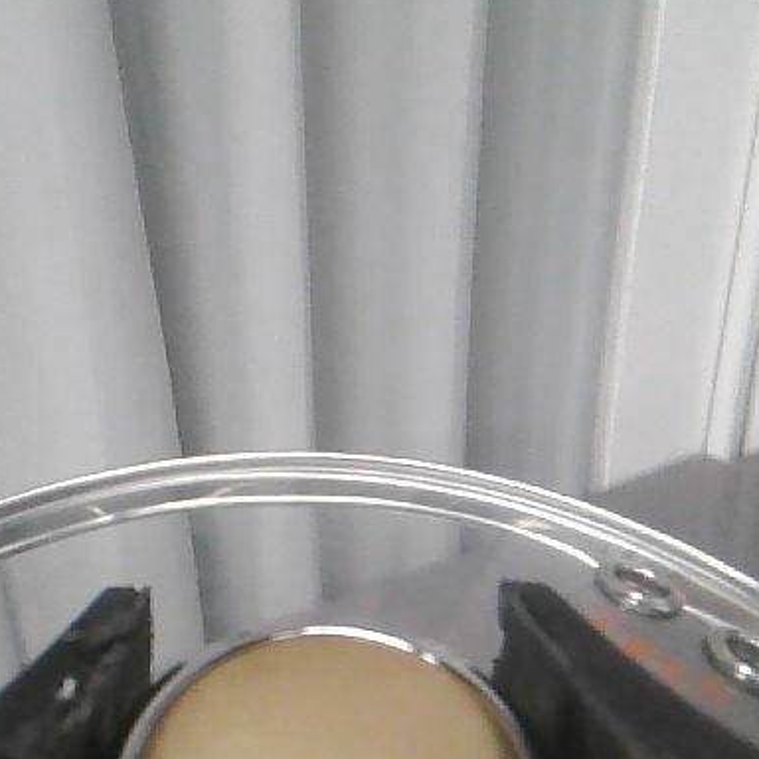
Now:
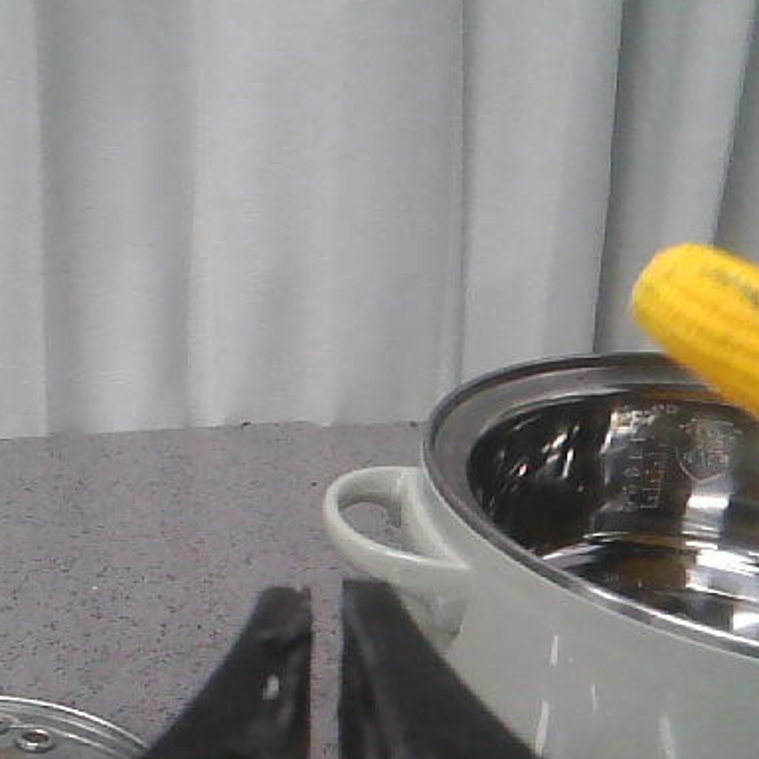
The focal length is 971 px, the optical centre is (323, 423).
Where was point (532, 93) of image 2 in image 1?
[32, 275]
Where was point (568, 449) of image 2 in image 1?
out of view
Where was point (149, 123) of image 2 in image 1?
out of view
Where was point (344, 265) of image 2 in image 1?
out of view
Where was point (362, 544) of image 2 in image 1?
out of view
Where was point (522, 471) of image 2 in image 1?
out of view
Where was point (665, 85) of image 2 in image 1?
[215, 232]
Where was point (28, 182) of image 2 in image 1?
out of view
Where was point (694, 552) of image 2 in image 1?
out of view
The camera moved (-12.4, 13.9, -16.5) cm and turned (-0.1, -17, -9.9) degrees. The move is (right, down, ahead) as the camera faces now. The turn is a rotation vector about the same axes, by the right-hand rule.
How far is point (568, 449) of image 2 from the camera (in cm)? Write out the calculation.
Same point in image 1: out of view, so can't triangulate
Depth by eye: about 43.4 cm
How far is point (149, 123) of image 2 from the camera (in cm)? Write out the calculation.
Same point in image 1: out of view, so can't triangulate
Depth by eye: about 63.7 cm
